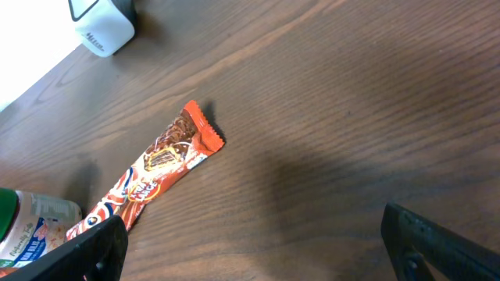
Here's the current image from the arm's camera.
[INFO] left or right from the gripper to the boxy white scanner near (x=105, y=18): left
[INFO] jaw tips to the boxy white scanner near (x=105, y=18) forward along the approach axis (m): 0.342
[INFO] EE-frame vertical error the boxy white scanner near (x=105, y=18) (m): 0.081 up
